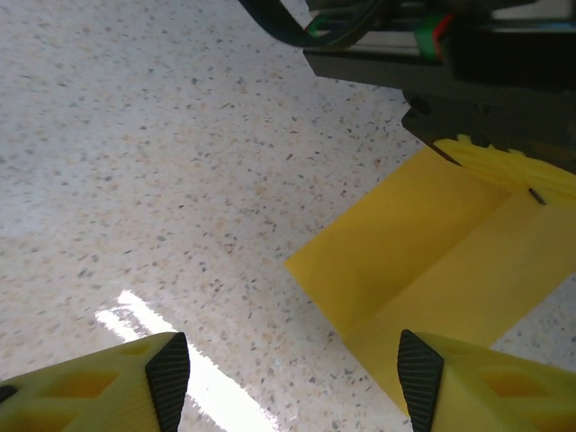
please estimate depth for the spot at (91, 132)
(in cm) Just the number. 20.4
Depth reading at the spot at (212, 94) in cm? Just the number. 20.3
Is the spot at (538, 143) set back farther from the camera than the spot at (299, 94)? nope
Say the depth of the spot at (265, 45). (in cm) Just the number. 20.5
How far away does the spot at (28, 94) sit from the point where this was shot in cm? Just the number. 21.1
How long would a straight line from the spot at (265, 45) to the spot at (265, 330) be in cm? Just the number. 16.1
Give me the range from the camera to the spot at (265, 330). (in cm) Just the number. 17.9
